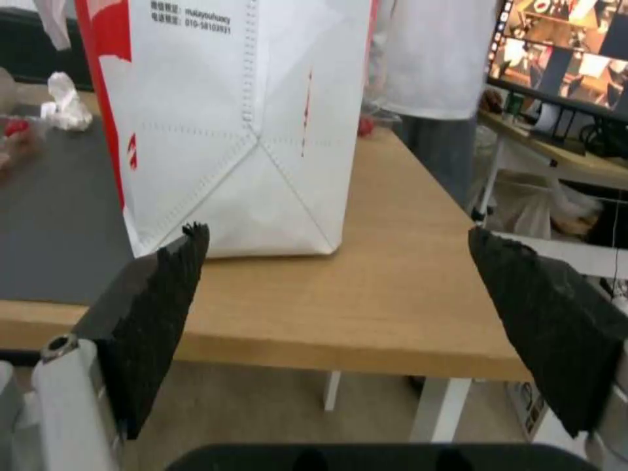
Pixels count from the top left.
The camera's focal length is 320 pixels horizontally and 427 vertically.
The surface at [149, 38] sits 0.245 meters from the camera.
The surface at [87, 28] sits 0.256 meters from the camera.
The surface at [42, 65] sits 0.633 meters from the camera.
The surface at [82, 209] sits 0.359 meters from the camera.
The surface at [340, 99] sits 0.297 meters from the camera.
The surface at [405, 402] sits 1.261 meters from the camera.
